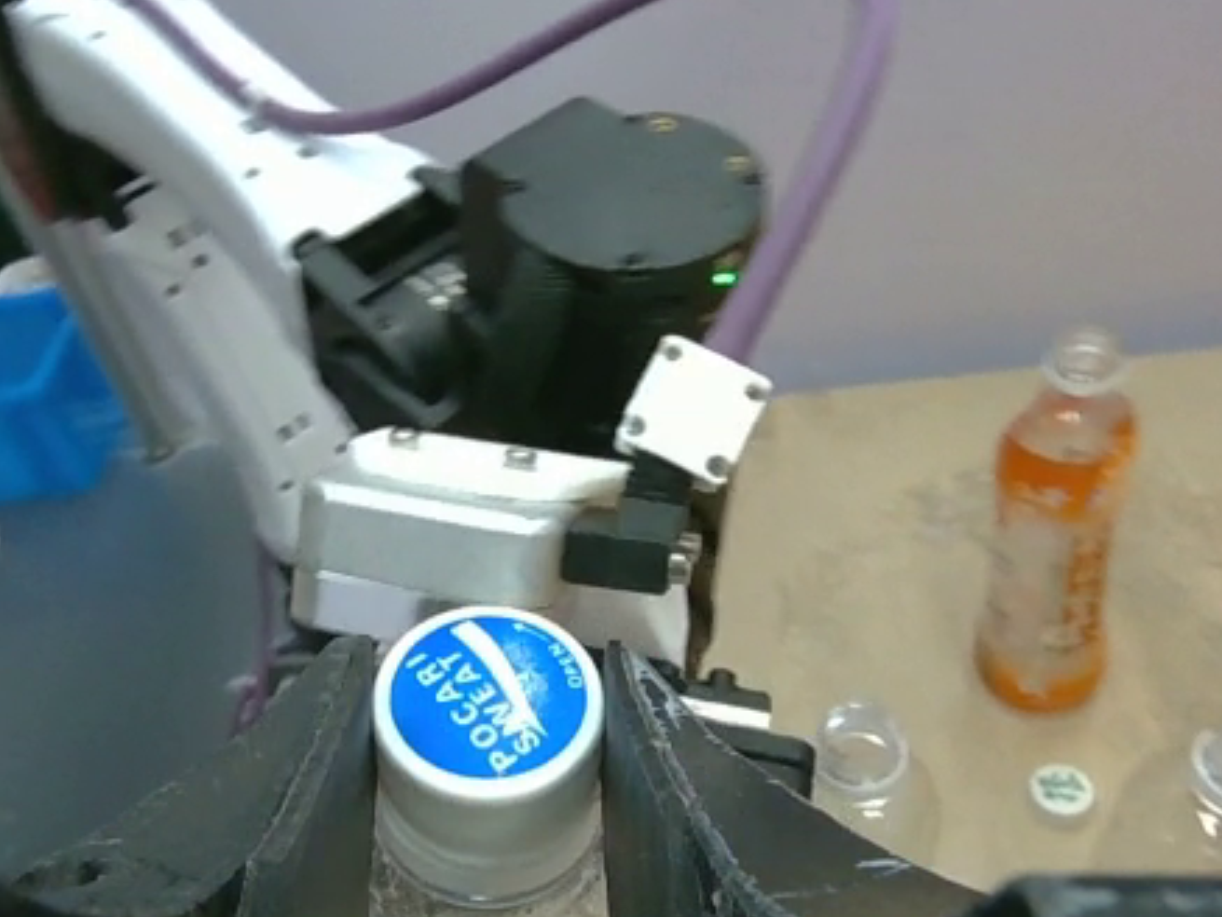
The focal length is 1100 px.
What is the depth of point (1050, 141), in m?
0.70
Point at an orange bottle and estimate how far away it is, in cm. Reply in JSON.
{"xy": [1069, 443], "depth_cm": 47.3}
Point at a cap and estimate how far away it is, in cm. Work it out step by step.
Position in the image: (490, 694)
Opposite edges: (487, 608), (487, 904)
Size in pixels = 904 - 608 = 296 px
Actual size ≈ 3.6 cm
Distance = focal length × actual size / size in pixels = 1100 × 3.6 / 296 = 13.4 cm
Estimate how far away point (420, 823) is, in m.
0.13
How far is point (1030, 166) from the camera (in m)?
0.71
